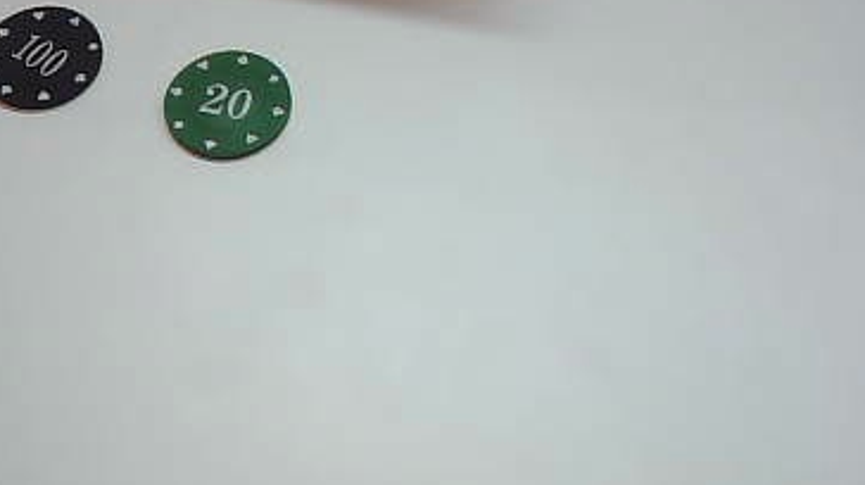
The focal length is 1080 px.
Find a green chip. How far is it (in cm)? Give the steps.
Pixel: (229, 105)
Edges: (162, 105), (293, 105)
Apparent size = 293 - 162 = 131 px
Physical size ~ 4.0 cm
Depth = focal length * physical size / apparent size = 1080 * 4.0 / 131 = 33.0 cm
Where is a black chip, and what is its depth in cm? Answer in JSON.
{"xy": [41, 58], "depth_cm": 33.7}
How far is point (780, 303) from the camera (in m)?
0.289
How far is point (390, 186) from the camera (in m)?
0.312
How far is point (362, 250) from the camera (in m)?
0.303
